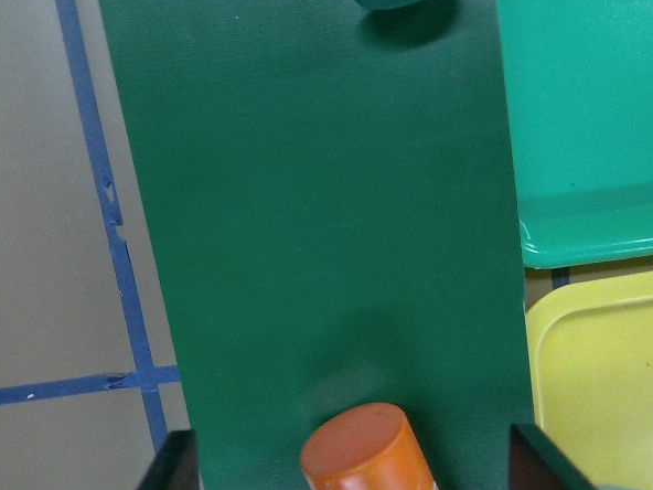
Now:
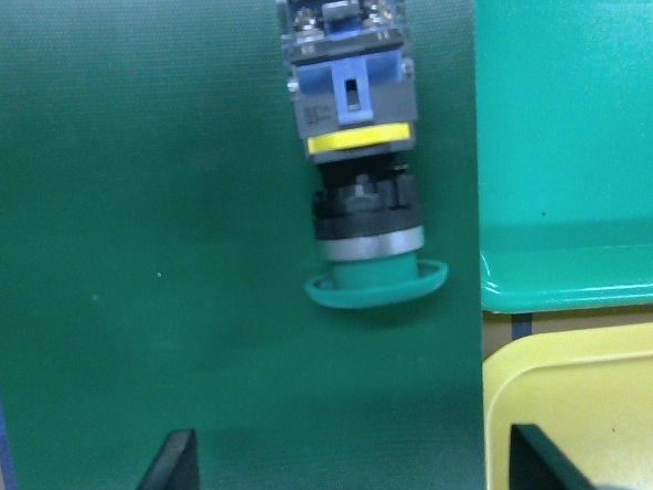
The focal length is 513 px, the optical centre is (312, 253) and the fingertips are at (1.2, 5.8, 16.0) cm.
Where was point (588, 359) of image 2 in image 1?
[620, 301]
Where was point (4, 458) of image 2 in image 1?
[151, 413]
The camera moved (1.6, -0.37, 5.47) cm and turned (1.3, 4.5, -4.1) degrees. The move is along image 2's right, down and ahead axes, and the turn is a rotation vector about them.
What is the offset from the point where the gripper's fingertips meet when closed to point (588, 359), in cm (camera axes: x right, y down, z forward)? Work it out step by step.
Same point in image 1: (620, 301)
Lens distortion: small
With the camera's turn undone = (620, 301) rotated by (-1.3, -4.5, 4.1) degrees = (564, 330)
Shift in y = 330 − 359 = -29 px
Pixels from centre = 330 − 253 = 77 px
Depth = (focal length × move down − pixels from centre × move ahead) / shift = (513 × (-0.37) − 77 × 5.47) / (-29) = (-189.81 − 421.19) / (-29) = -611 / (-29) = 21.1 cm
Right of the camera = (x − centre x) × depth / focal length = (588 − 312) × 21.1 / 513 = 11.4 cm
Down from the camera = (y − centre y) × depth / focal length = (359 − 253) × 21.1 / 513 = 4.4 cm
Offset = (right, down, depth) − fingertips = (11.4, 4.4, 21.1) − (1.2, 5.8, 16.0) = (10.2, -1.4, 5.1) cm
Between the fingers? no
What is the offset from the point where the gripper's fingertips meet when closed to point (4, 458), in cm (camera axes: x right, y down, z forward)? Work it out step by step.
Same point in image 1: (151, 413)
Lens distortion: small
With the camera's turn undone = (151, 413) rotated by (-1.3, -4.5, 4.1) degrees = (92, 417)
Shift in x = 92 − 4 = 88 px
Pixels from centre = 92 − 312 = -220 px
Depth = (focal length × move right − pixels from centre × move ahead) / shift = (513 × 1.6 − (-220) × 5.47) / 88 = (820.8 − (-1203.4)) / 88 = 2024.2 / 88 = 23.0 cm
Right of the camera = (x − centre x) × depth / focal length = (4 − 312) × 23.0 / 513 = -13.8 cm
Down from the camera = (y − centre y) × depth / focal length = (458 − 253) × 23.0 / 513 = 9.2 cm
Offset = (right, down, depth) − fingertips = (-13.8, 9.2, 23.0) − (1.2, 5.8, 16.0) = (-15.0, 3.4, 7.0) cm
Between the fingers? no
